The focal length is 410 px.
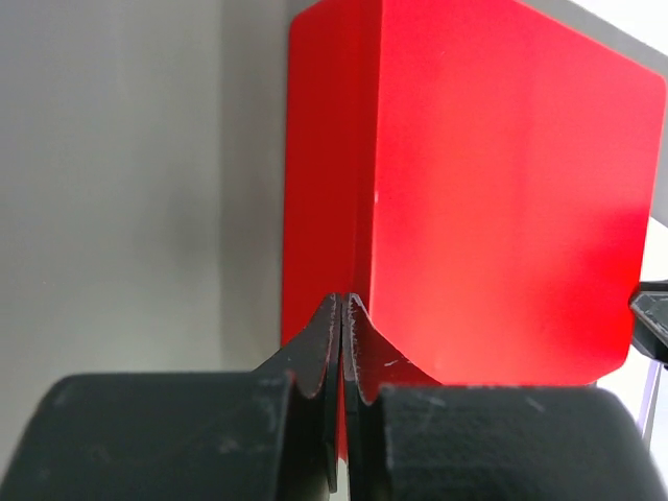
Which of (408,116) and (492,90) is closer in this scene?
(408,116)

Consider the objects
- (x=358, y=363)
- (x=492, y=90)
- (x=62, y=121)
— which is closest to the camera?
(x=358, y=363)

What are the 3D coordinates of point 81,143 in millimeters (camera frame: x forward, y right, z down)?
(139, -89, -37)

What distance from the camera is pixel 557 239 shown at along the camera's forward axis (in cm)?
23.1

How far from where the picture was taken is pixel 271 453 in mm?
32

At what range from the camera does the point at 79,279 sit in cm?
14.5

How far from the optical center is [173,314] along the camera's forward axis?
167mm

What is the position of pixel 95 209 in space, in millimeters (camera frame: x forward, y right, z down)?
(144, -87, -15)

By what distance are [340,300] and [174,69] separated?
0.351ft

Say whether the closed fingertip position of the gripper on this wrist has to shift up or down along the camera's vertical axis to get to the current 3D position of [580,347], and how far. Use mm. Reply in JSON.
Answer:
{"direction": "down", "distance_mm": 42}

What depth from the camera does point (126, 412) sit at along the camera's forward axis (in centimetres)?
3.2

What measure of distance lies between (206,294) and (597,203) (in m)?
0.231

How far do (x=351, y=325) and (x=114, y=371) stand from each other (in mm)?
105

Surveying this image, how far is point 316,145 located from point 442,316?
9.4cm

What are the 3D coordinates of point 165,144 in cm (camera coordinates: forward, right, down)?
(15.5, -6.7, -4.1)

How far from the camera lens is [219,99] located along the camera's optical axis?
0.165m

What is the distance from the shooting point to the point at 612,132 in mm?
243

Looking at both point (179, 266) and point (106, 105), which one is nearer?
point (106, 105)

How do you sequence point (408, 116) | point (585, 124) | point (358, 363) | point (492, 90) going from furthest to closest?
point (585, 124) > point (492, 90) > point (408, 116) > point (358, 363)

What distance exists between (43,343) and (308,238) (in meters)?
0.104

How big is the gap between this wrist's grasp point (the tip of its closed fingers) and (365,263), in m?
0.018

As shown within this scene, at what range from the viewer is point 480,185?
0.625 feet

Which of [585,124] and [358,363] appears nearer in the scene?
[358,363]

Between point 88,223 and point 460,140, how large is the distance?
152mm

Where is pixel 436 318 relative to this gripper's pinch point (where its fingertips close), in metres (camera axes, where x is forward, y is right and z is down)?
(0.035, 0.043, 0.011)

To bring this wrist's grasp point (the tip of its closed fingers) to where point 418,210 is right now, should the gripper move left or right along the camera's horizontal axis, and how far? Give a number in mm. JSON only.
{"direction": "right", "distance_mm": 32}

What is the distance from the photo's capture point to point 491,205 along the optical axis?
197 millimetres
